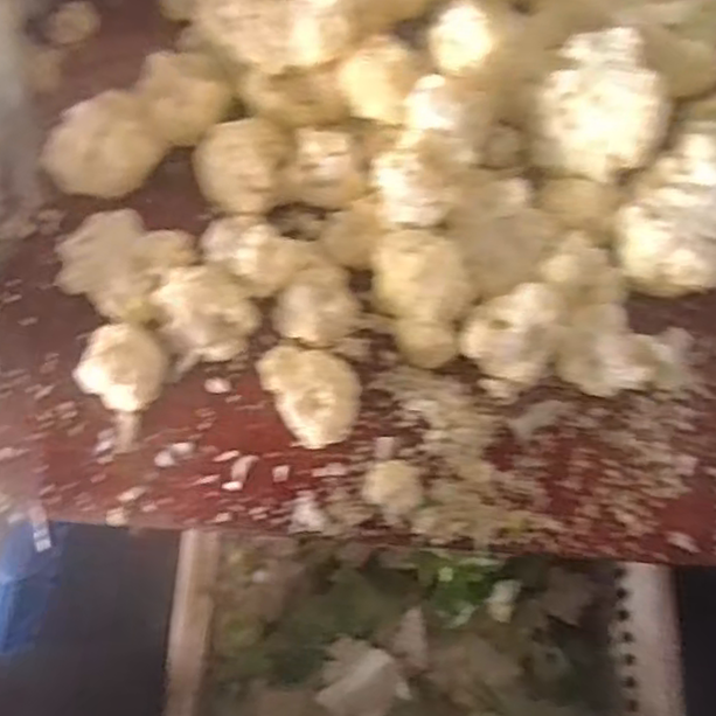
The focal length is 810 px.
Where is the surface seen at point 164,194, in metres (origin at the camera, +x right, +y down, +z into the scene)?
(-0.154, -0.127, 0.637)

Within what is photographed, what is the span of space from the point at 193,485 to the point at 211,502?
0.71 inches

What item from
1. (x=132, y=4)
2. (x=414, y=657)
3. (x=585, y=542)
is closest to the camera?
(x=585, y=542)

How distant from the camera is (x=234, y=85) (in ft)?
2.019

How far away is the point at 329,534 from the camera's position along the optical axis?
52.9cm

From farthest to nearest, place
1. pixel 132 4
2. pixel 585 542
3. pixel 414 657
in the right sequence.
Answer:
pixel 132 4 → pixel 414 657 → pixel 585 542

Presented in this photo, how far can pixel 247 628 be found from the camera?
647 mm

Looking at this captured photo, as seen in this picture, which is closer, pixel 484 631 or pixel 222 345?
pixel 222 345

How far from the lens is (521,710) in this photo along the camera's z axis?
631mm

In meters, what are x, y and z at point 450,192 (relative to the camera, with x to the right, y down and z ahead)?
(0.061, -0.111, 0.563)

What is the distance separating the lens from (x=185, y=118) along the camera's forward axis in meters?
0.604

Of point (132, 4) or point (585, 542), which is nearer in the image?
point (585, 542)

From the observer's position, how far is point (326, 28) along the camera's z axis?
55.9 centimetres

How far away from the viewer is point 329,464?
1.811 feet

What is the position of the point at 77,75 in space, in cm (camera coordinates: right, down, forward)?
(-23.7, -23.5, 67.9)

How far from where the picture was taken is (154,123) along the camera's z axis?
59.9cm

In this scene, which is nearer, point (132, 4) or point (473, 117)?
point (473, 117)

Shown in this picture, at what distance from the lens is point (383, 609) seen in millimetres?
637

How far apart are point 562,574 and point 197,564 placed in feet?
1.078

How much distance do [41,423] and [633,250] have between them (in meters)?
0.422

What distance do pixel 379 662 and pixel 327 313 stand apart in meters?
0.259

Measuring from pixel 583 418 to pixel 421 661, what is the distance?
219 mm

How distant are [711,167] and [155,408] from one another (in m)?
0.412
